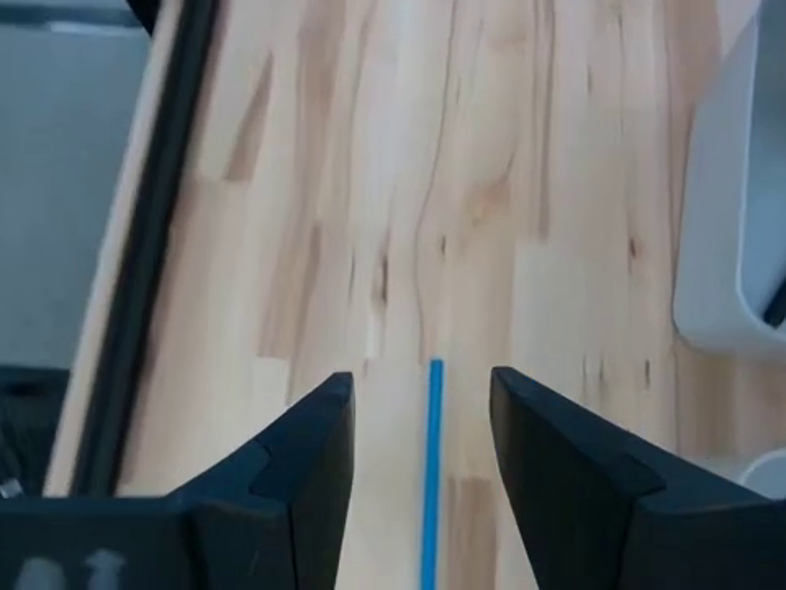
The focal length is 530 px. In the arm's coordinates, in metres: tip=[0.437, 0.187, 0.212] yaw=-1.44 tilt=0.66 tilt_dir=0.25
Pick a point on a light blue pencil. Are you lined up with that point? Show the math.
Light blue pencil: pixel (434, 476)
Spot straight below the gripper: (424, 442)
Error right in the image ≈ 0.005 m
Error up in the image ≈ -0.018 m
Image right, in the arm's axes = (cos(yaw), sin(yaw)) = (cos(-1.44), sin(-1.44)) = (0.130, -0.991)
Image up, in the arm's axes = (-sin(yaw), cos(yaw)) = (0.991, 0.130)
Move = error right × image right + error up × image up = 0.005 × (0.130, -0.991) + (-0.018) × (0.991, 0.130) = (-0.017, -0.007) m
Goal = tip + move = (0.437, 0.187) + (-0.017, -0.007) = (0.420, 0.180) m
Distance to move = √((-0.017)² + (-0.007)²) = 0.018 m
Lined up (within 0.02 m)? 0.018 < 0.02, so yes
